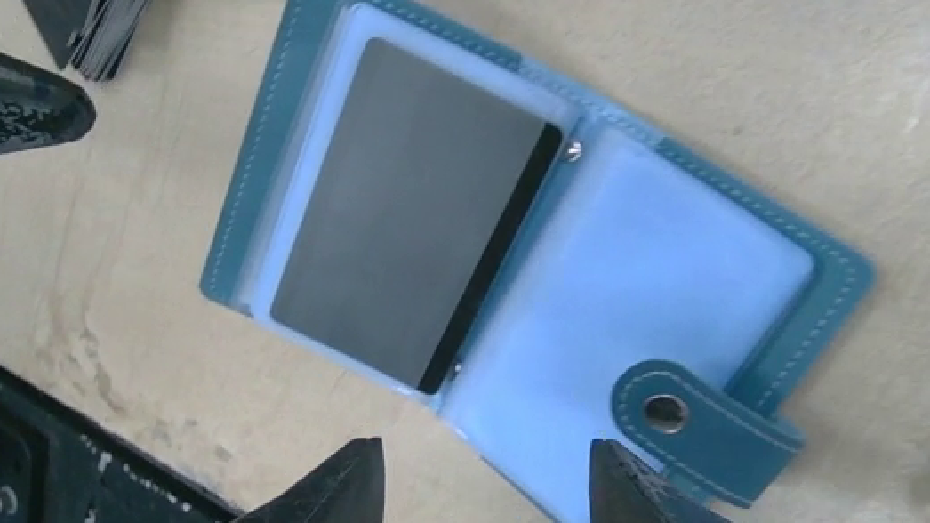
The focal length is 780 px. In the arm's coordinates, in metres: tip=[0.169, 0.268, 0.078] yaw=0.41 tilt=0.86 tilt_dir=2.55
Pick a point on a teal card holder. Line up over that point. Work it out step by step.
Teal card holder: at (664, 299)
Spot straight below the gripper: (604, 406)
Error right in the picture ≈ 0.015 m
Error up in the picture ≈ 0.029 m
Picture right, in the arm's axes = (cos(yaw), sin(yaw)) = (cos(0.41), sin(0.41)) = (0.917, 0.399)
Picture up, in the arm's axes = (-sin(yaw), cos(yaw)) = (-0.399, 0.917)
Move = error right * picture right + error up * picture up = 0.015 * (0.917, 0.399) + 0.029 * (-0.399, 0.917) = (0.002, 0.033) m
New position = tip + move = (0.169, 0.268) + (0.002, 0.033) = (0.171, 0.301) m
Length of the move = sqrt(0.002^2 + 0.033^2) = 0.033 m
Lined up already (within 0.02 m)? 0.033 >= 0.02, so no
